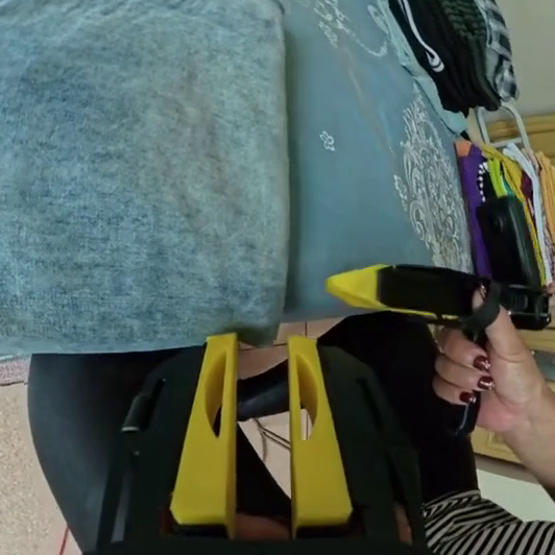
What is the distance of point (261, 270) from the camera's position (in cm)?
24.7

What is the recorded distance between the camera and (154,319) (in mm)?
191

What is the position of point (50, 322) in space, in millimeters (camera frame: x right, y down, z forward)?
(-139, 20, 147)

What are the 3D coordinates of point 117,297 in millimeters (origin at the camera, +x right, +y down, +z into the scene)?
(-104, 9, 174)

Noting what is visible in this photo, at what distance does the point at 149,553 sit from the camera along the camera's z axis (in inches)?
1.41

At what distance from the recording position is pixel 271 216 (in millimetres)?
263

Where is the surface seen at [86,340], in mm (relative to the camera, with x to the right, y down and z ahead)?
(-124, 35, 162)

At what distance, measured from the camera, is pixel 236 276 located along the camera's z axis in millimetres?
232

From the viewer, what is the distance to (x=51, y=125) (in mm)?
139

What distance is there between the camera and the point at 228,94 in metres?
0.254

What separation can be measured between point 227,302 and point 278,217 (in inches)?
3.64

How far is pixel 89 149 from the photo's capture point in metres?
0.157

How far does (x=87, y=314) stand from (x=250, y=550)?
17.2cm

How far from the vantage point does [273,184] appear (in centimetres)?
27.5

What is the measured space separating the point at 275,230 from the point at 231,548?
24.3 cm
